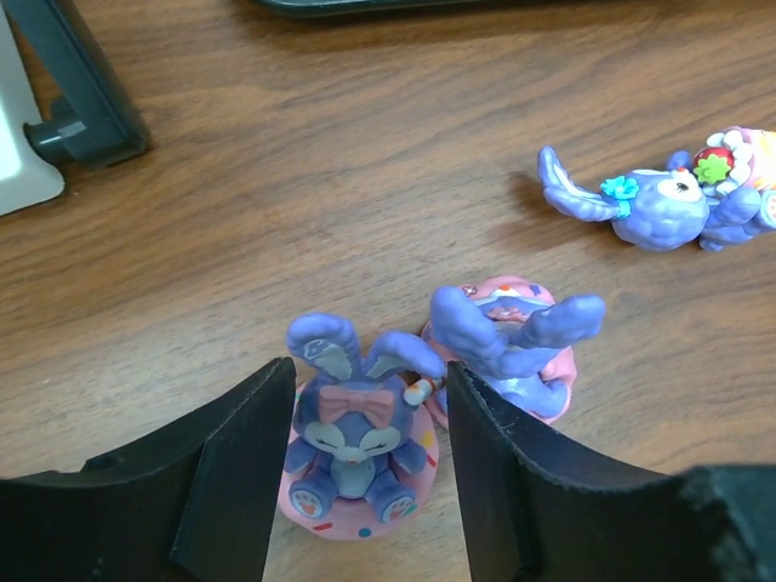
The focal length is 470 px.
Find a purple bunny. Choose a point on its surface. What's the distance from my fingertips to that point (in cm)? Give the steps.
Where the fingertips would meet: at (369, 373), depth ~ 14.8 cm
Purple bunny: at (656, 209), depth ~ 16.6 cm
Forward = object depth - fingertip depth = 16.6 - 14.8 = 1.8 cm
Right of the fingertips ~ 10.1 cm
Down from the fingertips ~ -5.5 cm
Distance = sqrt(forward**2 + right**2 + down**2) = sqrt(1.8**2 + 10.1**2 + (-5.5)**2) = 11.6 cm
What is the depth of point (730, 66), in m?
0.21
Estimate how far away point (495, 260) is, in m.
0.19
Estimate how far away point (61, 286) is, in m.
0.18
